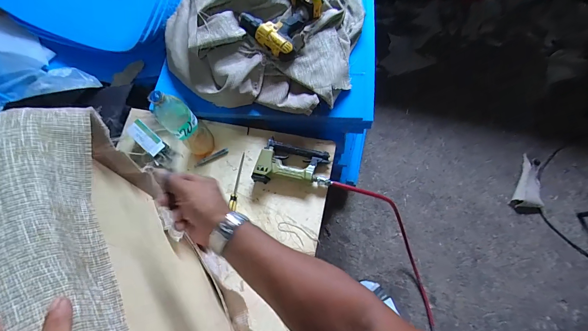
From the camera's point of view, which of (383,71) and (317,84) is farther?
(383,71)

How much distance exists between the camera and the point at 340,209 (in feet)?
4.123

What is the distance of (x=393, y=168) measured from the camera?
51.17 inches

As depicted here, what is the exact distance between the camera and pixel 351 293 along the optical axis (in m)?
0.331

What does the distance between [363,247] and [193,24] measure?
1013mm

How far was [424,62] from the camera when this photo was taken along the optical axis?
4.602 ft

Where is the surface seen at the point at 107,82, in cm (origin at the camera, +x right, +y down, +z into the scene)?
(-71.6, -31.8, 111.8)

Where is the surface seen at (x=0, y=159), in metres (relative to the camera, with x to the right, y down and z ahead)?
(-0.293, -0.006, 0.291)

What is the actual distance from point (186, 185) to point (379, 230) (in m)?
0.995

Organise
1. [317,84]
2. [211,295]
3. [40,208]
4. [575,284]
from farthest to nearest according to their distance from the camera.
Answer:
[575,284] → [317,84] → [211,295] → [40,208]

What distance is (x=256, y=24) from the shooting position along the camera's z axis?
2.736ft

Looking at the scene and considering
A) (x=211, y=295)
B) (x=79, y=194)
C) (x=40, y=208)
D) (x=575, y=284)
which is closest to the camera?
(x=40, y=208)

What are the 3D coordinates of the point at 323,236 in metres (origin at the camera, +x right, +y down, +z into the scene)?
(0.125, 0.300, 1.240)

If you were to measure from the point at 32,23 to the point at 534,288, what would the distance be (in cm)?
208.1

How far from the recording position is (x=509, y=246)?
114.2 cm

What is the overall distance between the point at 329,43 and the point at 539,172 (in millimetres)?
1049

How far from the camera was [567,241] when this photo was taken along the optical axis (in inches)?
44.20

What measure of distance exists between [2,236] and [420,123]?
54.22 inches

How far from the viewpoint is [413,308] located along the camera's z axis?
111.5 centimetres

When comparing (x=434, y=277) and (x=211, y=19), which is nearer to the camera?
(x=211, y=19)

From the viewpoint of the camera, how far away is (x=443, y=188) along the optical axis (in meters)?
1.254

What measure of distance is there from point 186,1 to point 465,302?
1.468 m

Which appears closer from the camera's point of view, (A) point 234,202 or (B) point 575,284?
(A) point 234,202
